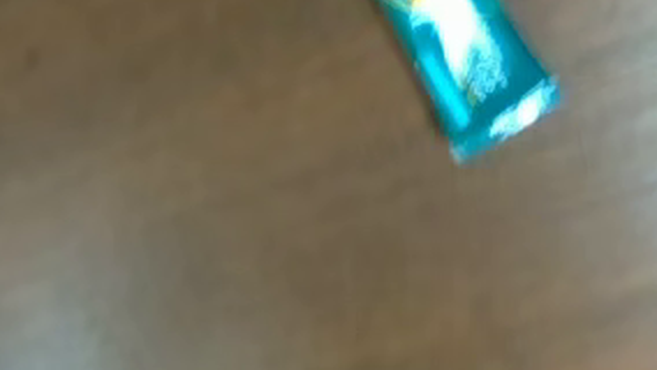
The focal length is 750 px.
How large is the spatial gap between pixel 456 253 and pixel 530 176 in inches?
1.48

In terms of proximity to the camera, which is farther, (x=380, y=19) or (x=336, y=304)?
(x=336, y=304)

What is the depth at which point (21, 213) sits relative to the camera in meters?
0.257

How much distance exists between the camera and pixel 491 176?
0.774ft

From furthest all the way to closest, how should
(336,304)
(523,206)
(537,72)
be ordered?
(336,304) → (523,206) → (537,72)

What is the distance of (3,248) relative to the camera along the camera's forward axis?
10.47 inches

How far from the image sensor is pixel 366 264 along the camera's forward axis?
259mm

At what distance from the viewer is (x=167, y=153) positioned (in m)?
0.240

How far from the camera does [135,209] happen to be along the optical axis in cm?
25.2

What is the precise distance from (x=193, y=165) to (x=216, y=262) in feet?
0.131

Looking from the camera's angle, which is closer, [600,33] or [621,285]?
[600,33]

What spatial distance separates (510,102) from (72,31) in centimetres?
12.6

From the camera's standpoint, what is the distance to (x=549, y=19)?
0.207 meters

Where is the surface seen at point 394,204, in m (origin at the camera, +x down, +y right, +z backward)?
(0.007, 0.022, -0.245)

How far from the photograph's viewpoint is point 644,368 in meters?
0.278

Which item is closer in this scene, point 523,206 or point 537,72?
point 537,72

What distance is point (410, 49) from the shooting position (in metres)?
0.202

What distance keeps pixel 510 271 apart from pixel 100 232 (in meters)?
0.141

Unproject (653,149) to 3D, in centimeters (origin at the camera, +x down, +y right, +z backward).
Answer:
(-1.1, 9.9, -22.7)

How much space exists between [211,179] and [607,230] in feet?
0.428

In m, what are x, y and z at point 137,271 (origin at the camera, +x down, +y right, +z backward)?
(0.031, -0.067, -0.267)

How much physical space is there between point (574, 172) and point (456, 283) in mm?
57

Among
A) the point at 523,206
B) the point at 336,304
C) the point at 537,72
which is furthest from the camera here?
the point at 336,304
